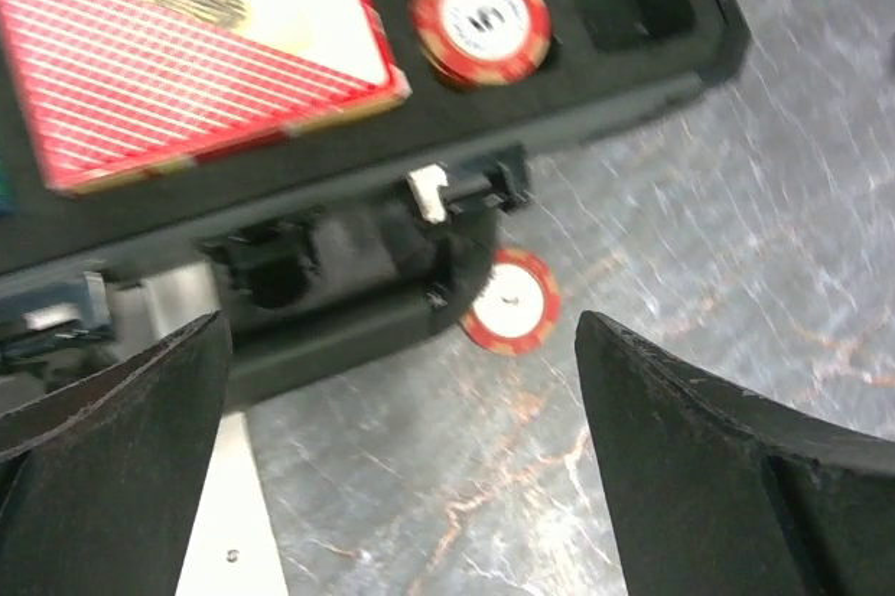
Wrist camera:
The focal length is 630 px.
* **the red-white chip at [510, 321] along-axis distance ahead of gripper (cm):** 4.8
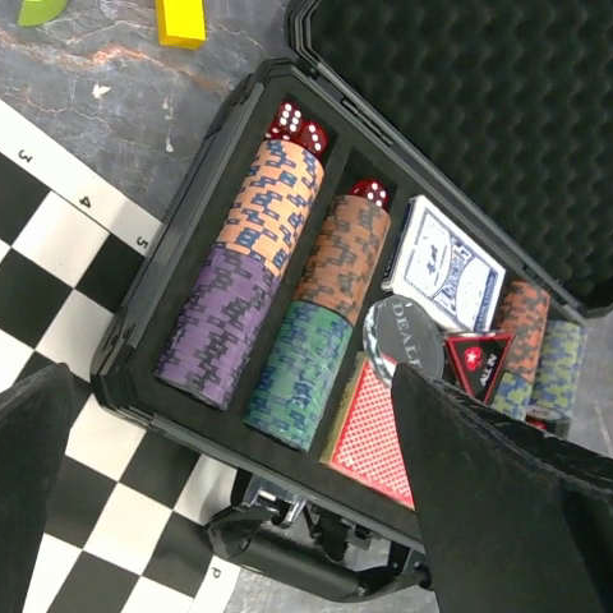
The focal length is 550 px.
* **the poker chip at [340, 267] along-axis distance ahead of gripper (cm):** 11.7
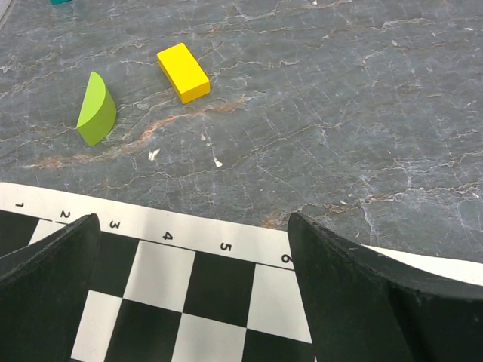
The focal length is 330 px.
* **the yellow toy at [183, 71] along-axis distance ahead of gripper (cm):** 14.8
